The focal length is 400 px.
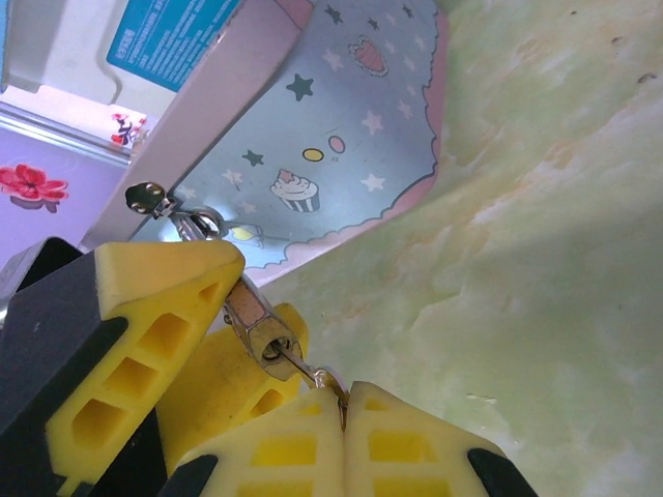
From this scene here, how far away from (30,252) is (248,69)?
0.395 feet

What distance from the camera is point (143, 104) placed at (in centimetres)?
30.1

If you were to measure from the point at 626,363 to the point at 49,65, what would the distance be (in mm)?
332

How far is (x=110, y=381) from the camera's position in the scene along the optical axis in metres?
0.091

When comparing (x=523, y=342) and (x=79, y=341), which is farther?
(x=523, y=342)

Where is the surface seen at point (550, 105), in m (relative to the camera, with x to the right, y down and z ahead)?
(0.078, -0.052, 0.144)

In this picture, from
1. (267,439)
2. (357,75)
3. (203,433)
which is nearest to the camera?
(267,439)

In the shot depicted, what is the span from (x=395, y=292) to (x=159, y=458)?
0.355 feet

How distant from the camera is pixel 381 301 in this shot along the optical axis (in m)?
0.183

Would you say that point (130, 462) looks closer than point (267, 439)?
No

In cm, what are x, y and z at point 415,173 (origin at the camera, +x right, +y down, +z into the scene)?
(3.3, -3.1, 16.4)

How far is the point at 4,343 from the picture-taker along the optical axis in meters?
0.099

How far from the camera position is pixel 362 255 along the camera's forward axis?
0.662 feet

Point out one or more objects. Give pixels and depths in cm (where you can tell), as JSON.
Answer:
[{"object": "padlock", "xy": [256, 321], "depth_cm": 10.5}, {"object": "key", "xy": [316, 373]}]

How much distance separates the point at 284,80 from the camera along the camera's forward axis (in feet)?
0.415

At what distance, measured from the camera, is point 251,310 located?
107mm

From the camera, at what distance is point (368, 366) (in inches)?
7.10

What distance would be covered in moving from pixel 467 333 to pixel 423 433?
0.276 ft
